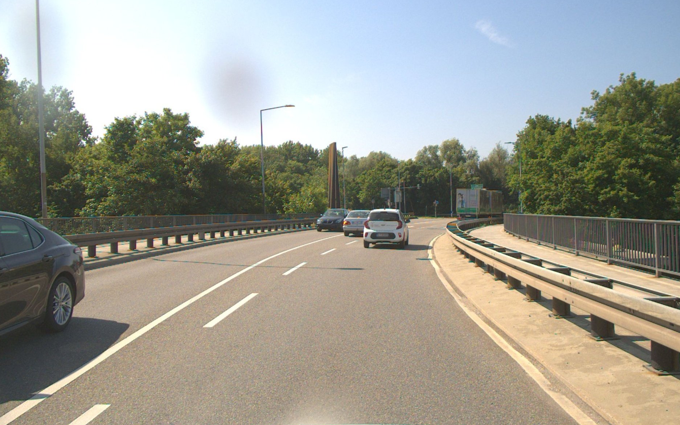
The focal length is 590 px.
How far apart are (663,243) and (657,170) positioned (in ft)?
175

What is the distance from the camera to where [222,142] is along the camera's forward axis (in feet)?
153

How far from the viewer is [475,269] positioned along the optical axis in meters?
13.7

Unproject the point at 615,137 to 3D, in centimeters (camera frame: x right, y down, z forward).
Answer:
(3036, -787, 6451)

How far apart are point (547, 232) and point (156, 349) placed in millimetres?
15106

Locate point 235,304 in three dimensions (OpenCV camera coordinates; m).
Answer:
(-1.70, 1.42, 9.61)

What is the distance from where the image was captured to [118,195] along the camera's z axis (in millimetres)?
42446

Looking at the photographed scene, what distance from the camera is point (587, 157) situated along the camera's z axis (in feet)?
188

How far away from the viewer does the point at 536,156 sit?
63.2 metres

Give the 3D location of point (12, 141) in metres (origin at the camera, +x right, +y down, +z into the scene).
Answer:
(-28.13, -5.83, 50.53)

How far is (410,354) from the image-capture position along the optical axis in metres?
6.40

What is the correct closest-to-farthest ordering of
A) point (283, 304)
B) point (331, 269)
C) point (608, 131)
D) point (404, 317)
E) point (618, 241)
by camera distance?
point (404, 317) → point (283, 304) → point (618, 241) → point (331, 269) → point (608, 131)

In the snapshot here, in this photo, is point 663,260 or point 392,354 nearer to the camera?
point 392,354

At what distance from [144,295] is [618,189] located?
50.5m

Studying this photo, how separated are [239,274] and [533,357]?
8694 mm

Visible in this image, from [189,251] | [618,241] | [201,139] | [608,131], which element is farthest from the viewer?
[608,131]

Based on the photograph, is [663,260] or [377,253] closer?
[663,260]

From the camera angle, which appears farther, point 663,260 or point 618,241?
point 618,241

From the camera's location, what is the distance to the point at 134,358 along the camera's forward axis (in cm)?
617

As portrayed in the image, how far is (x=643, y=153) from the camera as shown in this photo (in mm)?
61582

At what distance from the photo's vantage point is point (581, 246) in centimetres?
1512

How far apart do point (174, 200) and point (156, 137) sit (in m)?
8.26

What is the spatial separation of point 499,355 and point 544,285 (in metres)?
1.57
